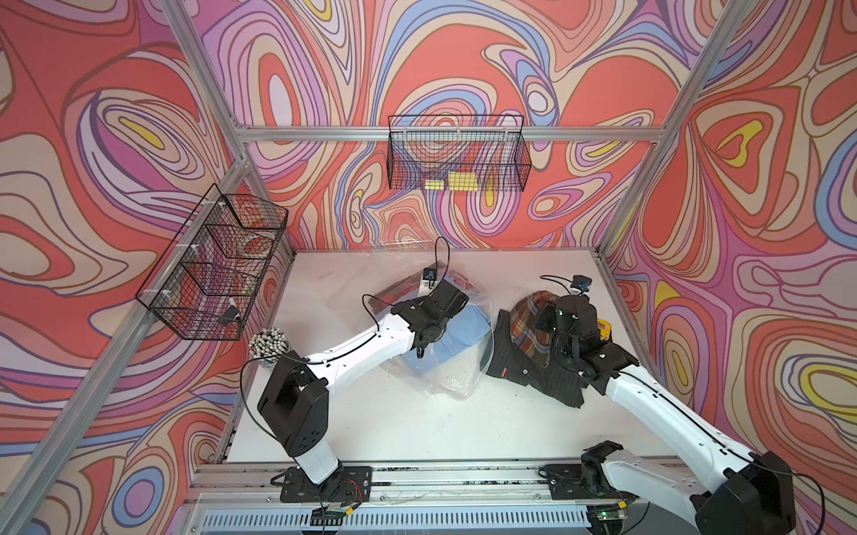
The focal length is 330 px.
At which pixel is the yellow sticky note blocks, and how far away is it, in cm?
(457, 182), 84.7 cm
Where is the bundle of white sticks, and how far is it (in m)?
(266, 343), 0.774 m
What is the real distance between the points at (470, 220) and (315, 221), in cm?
55.3
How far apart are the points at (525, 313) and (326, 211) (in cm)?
74.5
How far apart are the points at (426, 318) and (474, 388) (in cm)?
39.3
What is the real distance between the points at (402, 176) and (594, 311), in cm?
72.4
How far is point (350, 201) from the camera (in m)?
1.110
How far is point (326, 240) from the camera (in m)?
1.233
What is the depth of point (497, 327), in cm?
98.6
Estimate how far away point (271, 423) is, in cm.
46.2
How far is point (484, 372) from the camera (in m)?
0.891
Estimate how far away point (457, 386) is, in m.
0.920
